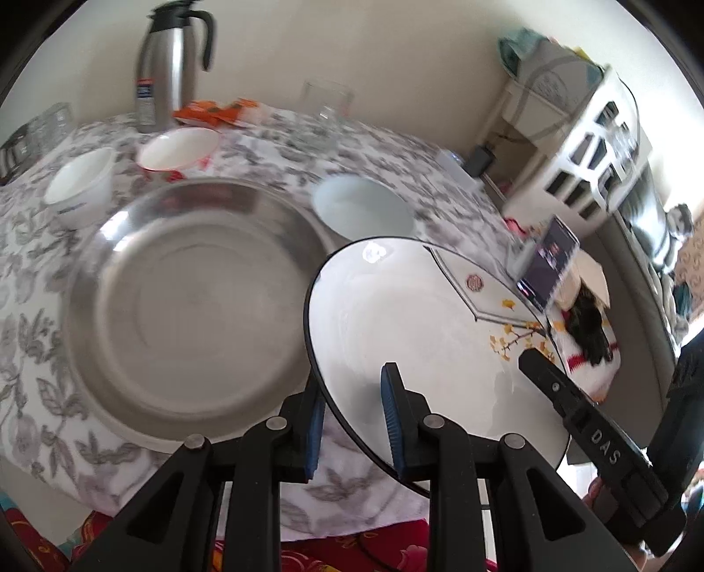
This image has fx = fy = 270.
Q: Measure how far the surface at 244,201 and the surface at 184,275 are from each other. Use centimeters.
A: Approx. 9.0cm
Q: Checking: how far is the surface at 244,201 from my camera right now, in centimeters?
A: Approx. 23.2cm
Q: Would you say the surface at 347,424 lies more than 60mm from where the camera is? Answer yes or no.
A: Yes
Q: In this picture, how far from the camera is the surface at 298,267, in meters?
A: Approx. 0.229m
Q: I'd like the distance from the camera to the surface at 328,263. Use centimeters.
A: Approx. 14.8cm
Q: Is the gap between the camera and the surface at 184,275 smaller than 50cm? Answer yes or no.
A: Yes
